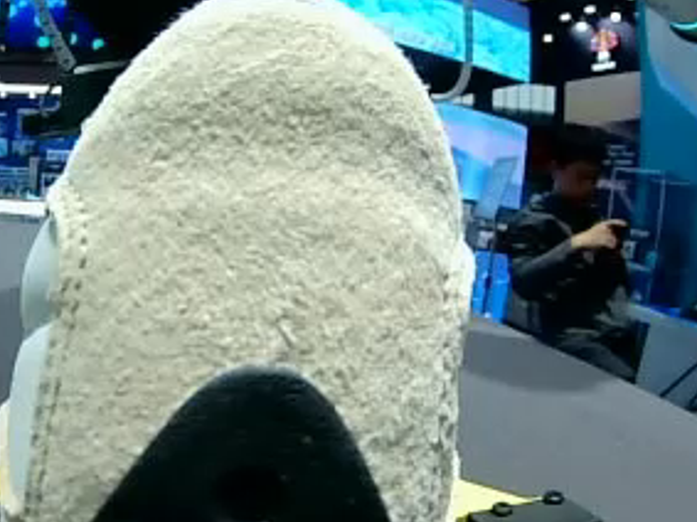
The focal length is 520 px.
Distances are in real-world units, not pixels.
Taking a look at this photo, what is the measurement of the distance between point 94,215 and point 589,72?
540.7cm

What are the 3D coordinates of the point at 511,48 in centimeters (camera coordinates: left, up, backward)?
(-184.4, 227.7, -515.5)

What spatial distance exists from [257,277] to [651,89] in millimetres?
2571

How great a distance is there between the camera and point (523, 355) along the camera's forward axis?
40.2 cm

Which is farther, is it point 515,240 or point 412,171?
point 515,240

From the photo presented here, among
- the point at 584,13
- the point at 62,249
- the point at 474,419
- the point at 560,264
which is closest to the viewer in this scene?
the point at 62,249

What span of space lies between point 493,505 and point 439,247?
5.0cm

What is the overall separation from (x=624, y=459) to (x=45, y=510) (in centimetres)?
25.5

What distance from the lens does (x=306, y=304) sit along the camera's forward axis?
0.205 feet

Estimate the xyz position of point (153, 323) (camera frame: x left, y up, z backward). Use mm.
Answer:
(23, -7, -59)

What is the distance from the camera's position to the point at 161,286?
0.196 feet

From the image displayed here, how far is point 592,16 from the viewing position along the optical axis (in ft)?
14.942

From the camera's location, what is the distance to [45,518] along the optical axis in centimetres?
5.2

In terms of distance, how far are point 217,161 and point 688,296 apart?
2.242m

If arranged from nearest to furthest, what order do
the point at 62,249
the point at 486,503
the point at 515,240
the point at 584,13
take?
the point at 62,249, the point at 486,503, the point at 515,240, the point at 584,13

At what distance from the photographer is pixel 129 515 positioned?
0.051 metres

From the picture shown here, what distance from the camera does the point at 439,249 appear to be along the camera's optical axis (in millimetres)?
73

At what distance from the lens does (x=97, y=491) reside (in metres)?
0.054

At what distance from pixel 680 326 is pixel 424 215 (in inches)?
45.88

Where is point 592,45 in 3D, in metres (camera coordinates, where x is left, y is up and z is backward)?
(-2.533, 2.124, -4.515)

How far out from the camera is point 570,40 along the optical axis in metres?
4.756

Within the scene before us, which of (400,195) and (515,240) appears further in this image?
(515,240)

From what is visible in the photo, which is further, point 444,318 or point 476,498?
point 476,498
